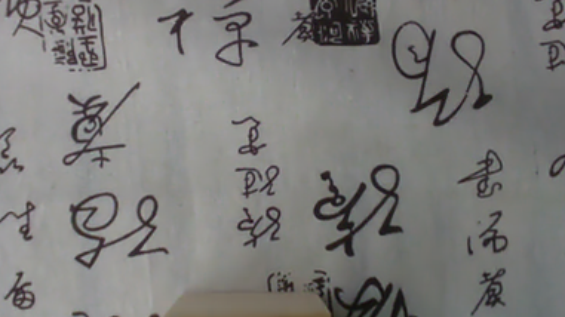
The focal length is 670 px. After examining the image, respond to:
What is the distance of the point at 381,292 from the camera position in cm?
29.7

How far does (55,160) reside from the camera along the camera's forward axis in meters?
0.297

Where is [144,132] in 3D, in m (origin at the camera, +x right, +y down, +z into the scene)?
(-0.062, -0.012, 0.298)

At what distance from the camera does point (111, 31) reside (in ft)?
0.977

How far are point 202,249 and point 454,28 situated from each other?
15.0 centimetres

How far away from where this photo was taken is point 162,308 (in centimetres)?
29.5

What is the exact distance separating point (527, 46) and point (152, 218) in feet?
0.606

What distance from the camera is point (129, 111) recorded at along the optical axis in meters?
0.299

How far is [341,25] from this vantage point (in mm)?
303

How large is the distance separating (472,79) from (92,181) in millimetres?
176

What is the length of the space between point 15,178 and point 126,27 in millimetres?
84

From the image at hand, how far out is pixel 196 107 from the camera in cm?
29.9

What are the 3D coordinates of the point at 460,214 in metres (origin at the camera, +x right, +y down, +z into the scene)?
(0.079, 0.025, 0.299)

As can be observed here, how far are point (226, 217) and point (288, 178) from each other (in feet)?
0.107

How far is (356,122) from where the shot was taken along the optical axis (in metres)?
0.299

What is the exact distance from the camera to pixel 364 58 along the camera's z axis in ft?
0.988

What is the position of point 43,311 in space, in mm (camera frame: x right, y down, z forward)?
(-106, 68, 293)

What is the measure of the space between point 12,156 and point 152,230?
0.233ft
